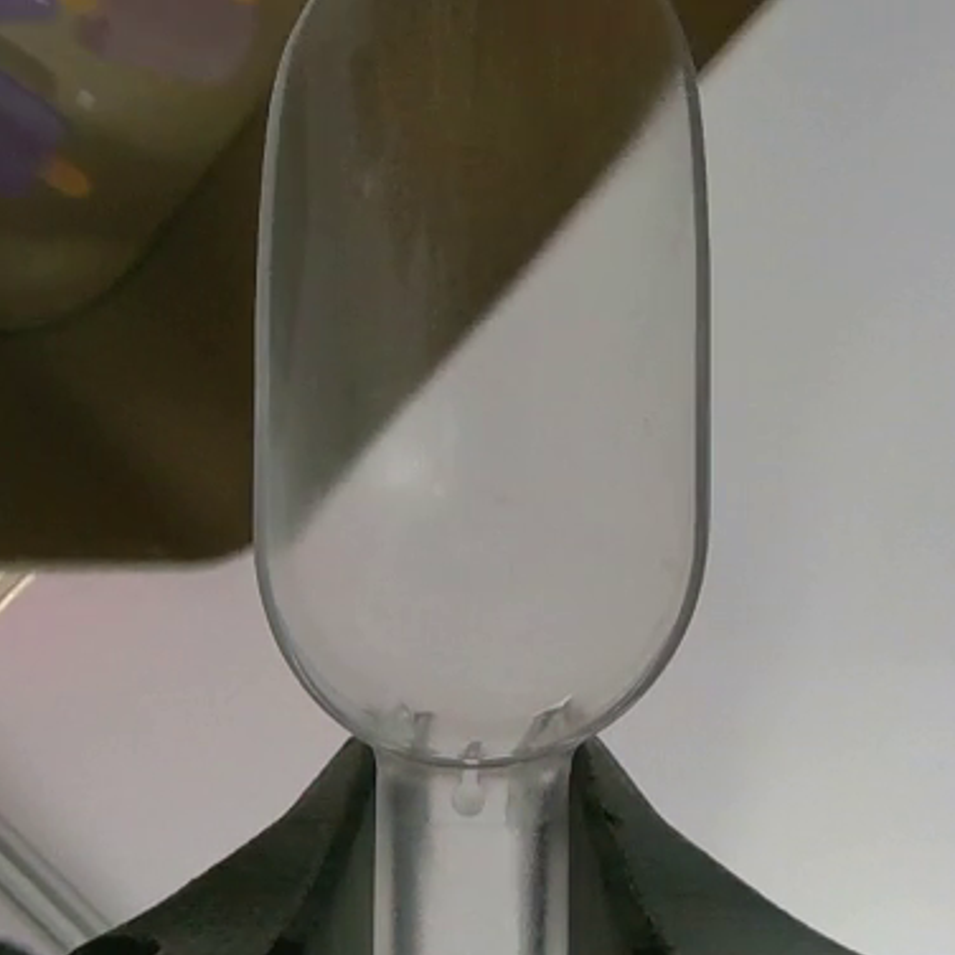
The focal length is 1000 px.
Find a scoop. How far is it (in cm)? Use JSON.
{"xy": [483, 311], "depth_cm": 12.2}
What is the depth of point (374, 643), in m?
0.12
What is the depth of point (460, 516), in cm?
12.3
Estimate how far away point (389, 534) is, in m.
0.12
